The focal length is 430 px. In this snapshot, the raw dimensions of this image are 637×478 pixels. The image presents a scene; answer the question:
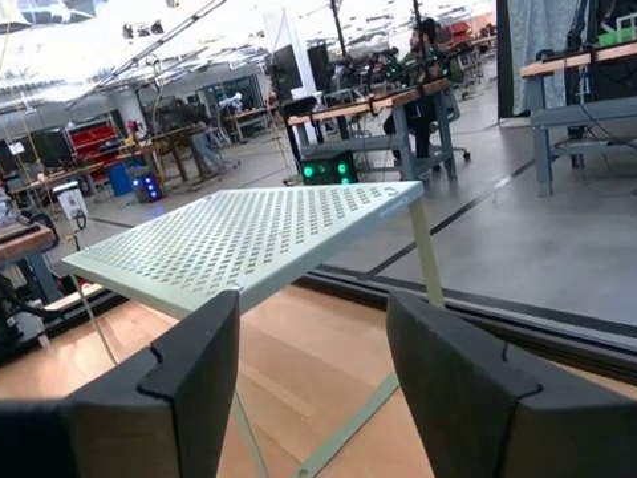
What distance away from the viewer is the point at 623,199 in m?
2.65

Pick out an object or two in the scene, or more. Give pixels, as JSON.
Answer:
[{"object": "pale green mesh riser", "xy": [252, 239]}]

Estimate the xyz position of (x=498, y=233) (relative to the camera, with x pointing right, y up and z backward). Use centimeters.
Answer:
(104.9, 3.6, -263.3)

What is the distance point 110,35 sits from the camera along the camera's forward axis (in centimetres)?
407.2

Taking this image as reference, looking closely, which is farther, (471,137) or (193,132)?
(471,137)

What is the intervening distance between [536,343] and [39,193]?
5.03 metres

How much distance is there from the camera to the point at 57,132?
13.490 ft

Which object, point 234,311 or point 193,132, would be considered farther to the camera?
point 193,132

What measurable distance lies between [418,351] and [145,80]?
4.93 meters

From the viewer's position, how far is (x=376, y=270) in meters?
2.46

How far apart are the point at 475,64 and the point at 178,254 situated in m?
5.99

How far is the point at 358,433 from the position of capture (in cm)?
33.4

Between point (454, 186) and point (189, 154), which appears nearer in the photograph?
point (454, 186)

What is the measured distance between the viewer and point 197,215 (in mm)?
463

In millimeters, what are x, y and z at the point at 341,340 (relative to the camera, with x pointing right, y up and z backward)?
(23, -106, -457)

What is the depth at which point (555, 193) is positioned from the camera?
2.98m

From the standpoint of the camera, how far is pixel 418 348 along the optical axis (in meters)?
0.09

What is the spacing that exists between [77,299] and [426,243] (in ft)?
2.03
